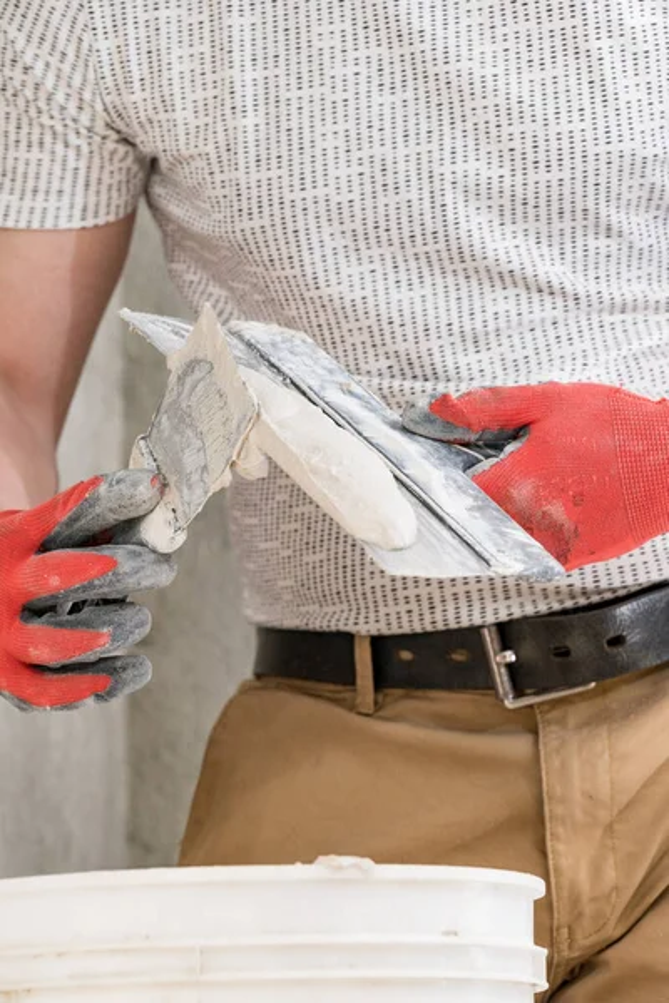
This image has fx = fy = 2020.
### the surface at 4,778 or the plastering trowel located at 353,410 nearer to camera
The plastering trowel located at 353,410.

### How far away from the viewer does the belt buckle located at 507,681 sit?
4.2 feet.

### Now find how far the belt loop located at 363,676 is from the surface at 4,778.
1.0 feet.

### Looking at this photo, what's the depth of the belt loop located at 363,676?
4.3 feet.

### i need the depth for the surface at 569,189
4.1 feet.

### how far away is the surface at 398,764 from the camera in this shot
4.3 feet.

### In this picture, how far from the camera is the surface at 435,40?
4.0 feet.

